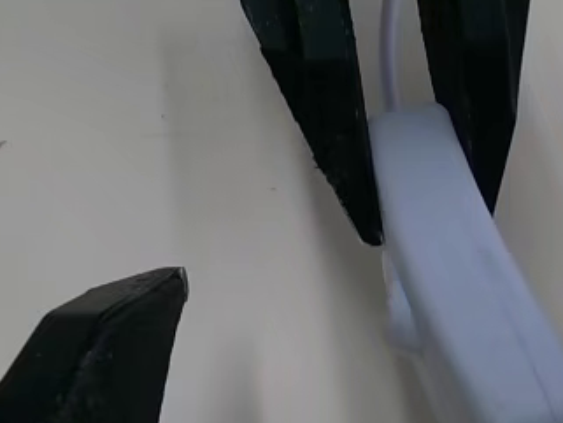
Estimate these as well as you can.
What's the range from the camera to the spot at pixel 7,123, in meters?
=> 0.188 meters
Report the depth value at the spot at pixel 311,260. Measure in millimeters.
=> 169 millimeters
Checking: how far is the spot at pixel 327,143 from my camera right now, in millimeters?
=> 103 millimeters
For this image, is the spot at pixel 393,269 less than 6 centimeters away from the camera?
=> nope
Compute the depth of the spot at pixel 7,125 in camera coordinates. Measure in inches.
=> 7.4 inches
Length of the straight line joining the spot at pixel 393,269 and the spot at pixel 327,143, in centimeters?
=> 2.1 centimeters
